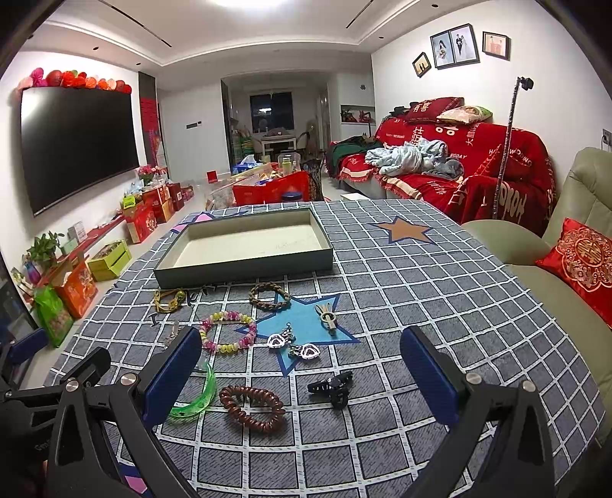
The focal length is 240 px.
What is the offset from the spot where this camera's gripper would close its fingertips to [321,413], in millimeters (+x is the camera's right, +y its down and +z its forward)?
(17, 92, 41)

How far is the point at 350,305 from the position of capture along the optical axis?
0.948 ft

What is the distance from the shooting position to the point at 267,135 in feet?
17.360

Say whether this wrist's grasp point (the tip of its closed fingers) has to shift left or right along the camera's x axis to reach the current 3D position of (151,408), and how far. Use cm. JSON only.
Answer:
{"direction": "left", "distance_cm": 5.2}

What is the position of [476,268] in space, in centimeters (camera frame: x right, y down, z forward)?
(31.3, 1.1, 33.0)

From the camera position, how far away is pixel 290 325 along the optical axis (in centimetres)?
26.6

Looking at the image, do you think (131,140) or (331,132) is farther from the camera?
(331,132)

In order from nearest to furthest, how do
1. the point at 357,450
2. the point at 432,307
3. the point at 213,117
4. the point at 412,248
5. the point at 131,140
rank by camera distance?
the point at 357,450 → the point at 432,307 → the point at 412,248 → the point at 131,140 → the point at 213,117

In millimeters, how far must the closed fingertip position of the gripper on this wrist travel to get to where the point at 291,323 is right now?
146

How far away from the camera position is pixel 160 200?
2292 millimetres

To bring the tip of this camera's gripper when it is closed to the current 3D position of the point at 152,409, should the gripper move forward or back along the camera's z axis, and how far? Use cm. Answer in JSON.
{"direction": "back", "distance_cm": 7.1}

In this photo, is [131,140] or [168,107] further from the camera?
[168,107]

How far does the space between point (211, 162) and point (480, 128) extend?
4688 mm

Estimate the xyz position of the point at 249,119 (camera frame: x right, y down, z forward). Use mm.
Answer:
(-1244, -3539, 4990)

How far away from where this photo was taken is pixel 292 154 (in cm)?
145.7

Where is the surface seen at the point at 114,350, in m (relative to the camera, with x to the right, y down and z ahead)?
(-0.247, 0.117, 0.224)

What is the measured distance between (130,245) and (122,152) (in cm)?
121.6

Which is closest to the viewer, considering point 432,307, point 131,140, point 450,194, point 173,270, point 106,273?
point 432,307

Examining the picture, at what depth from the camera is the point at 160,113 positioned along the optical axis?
3.608 m

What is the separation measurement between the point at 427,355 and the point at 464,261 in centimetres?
37.1

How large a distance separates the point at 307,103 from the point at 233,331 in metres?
6.157

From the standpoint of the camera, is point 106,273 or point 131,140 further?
point 131,140

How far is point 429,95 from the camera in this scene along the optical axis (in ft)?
5.944

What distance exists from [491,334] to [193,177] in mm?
5275

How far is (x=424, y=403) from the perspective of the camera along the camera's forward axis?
6.35 inches

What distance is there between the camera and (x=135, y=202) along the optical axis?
7.165 feet

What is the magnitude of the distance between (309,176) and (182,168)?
4385 mm
